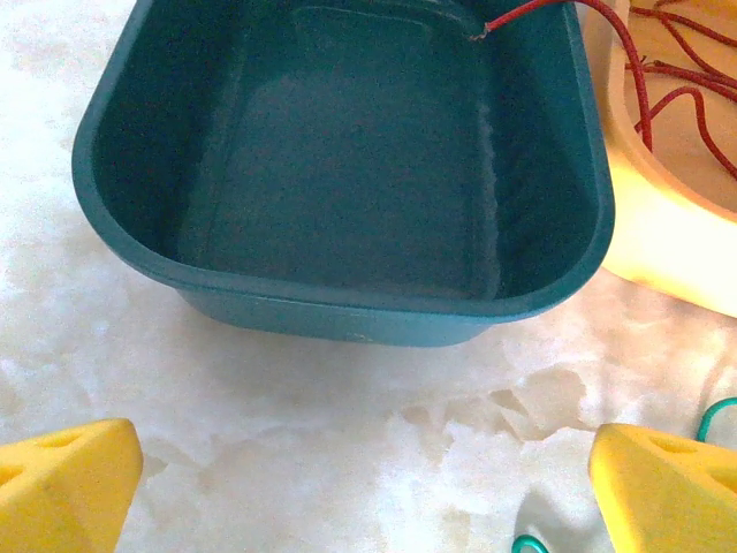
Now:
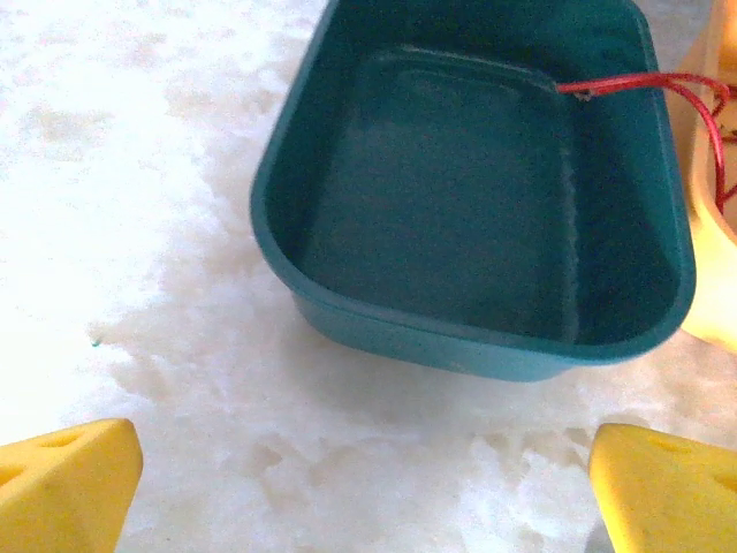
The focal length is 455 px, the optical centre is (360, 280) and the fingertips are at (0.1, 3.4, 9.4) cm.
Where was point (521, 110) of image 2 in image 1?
[433, 45]
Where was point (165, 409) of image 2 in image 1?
[16, 424]
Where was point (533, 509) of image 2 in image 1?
[458, 486]
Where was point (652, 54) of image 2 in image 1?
out of view
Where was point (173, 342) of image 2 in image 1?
[26, 342]
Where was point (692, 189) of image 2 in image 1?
[610, 114]
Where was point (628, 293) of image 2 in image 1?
[548, 234]
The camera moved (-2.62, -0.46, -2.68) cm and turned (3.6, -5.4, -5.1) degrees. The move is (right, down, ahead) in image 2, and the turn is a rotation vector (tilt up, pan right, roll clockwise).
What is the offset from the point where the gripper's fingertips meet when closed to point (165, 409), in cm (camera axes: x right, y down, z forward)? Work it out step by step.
Match in image 1: (16, 424)
Lens distortion: small
Without the rotation = (16, 424) rotated by (-3.6, 5.4, 5.1) degrees = (62, 417)
Disparity in x = 62 − 165 = -103 px
Pixels from centre = 62 − 360 = -298 px
Depth = (focal length × move right − pixels from centre × move ahead) ÷ disparity = (455 × (-2.62) − (-298) × (-2.68)) ÷ (-103) = (-1192.1 − 798.64) ÷ (-103) = -1990.74 ÷ (-103) = 19.3 cm
Right of the camera = (x − centre x) × depth ÷ focal length = (165 − 360) × 19.3 ÷ 455 = -8.3 cm
Down from the camera = (y − centre y) × depth ÷ focal length = (409 − 280) × 19.3 ÷ 455 = 5.5 cm
From the fingertips = (right, down, depth) − fingertips = (-8.3, 5.5, 19.3) − (0.1, 3.4, 9.4) = (-8.4, 2.1, 9.9) cm
Between the fingers? no
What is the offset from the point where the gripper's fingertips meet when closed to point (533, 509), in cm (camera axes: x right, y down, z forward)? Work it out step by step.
Match in image 1: (458, 486)
Lens distortion: small
Without the rotation = (458, 486) rotated by (-3.6, 5.4, 5.1) degrees = (487, 537)
Disparity in x = 487 − 533 = -46 px
Pixels from centre = 487 − 360 = 127 px
Depth = (focal length × move right − pixels from centre × move ahead) ÷ disparity = (455 × (-2.62) − 127 × (-2.68)) ÷ (-46) = (-1192.1 − (-340.36)) ÷ (-46) = -851.74 ÷ (-46) = 18.5 cm
Right of the camera = (x − centre x) × depth ÷ focal length = (533 − 360) × 18.5 ÷ 455 = 7.0 cm
Down from the camera = (y − centre y) × depth ÷ focal length = (509 − 280) × 18.5 ÷ 455 = 9.3 cm
From the fingertips = (right, down, depth) − fingertips = (7.0, 9.3, 18.5) − (0.1, 3.4, 9.4) = (6.9, 5.9, 9.1) cm
Between the fingers? no
